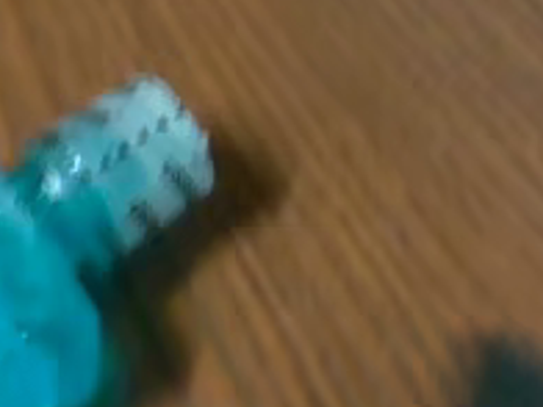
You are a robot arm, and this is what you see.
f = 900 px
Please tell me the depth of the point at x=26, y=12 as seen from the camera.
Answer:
~25 cm
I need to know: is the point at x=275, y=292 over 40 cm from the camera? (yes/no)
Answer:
no
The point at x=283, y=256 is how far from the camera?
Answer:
~22 cm
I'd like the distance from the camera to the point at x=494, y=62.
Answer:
~25 cm
